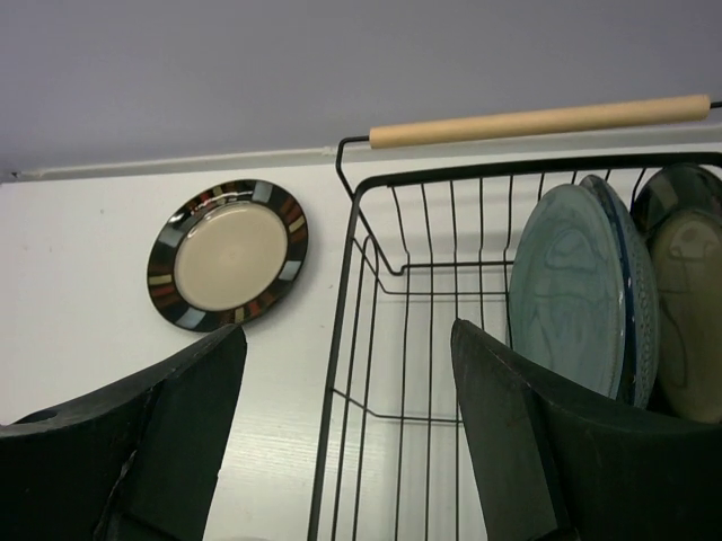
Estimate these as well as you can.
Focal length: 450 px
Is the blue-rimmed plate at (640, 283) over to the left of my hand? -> no
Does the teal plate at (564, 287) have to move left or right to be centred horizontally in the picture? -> left
